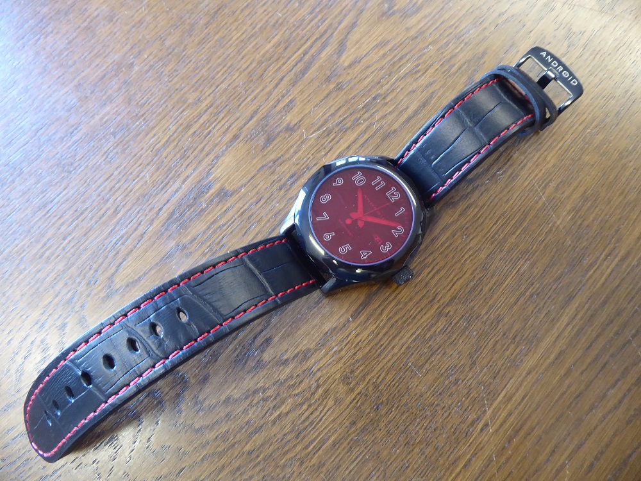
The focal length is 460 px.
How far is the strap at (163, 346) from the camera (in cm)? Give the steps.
Opposite edges: (25, 430), (294, 250)
Physical size: about 10.1 cm
Size in the image = sqrt((294 - 25)^2 + (430 - 250)^2) = 324 px
Depth = focal length * physical size / size in the image = 460 * 10.1 / 324 = 14.3 cm
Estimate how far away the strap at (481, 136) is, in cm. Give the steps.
Opposite edges: (406, 176), (537, 84)
Physical size: about 5.6 cm
Size in the image = sqrt((537 - 406)^2 + (176 - 84)^2) = 160 px
Depth = focal length * physical size / size in the image = 460 * 5.6 / 160 = 16.1 cm
